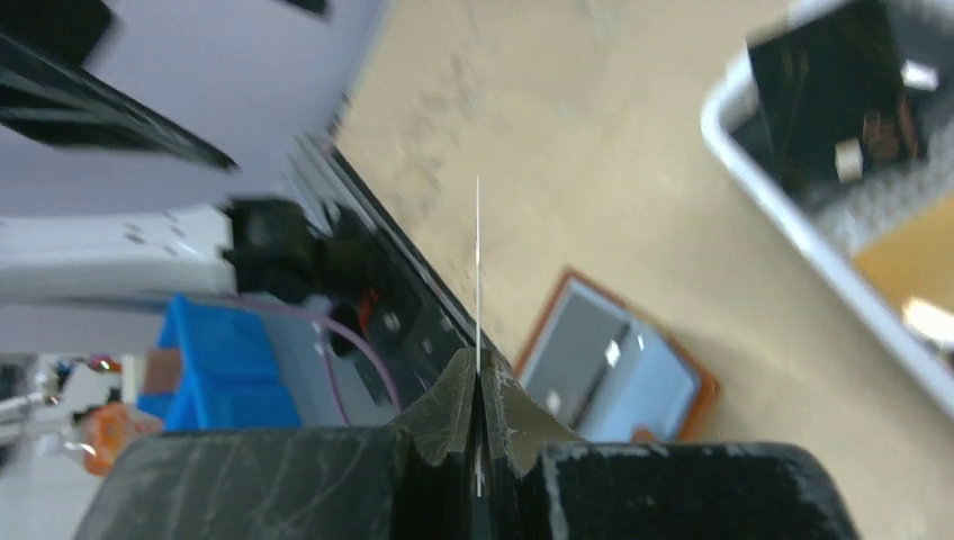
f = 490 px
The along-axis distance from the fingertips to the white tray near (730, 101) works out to 16 cm.
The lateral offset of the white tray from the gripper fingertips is 13 cm right.
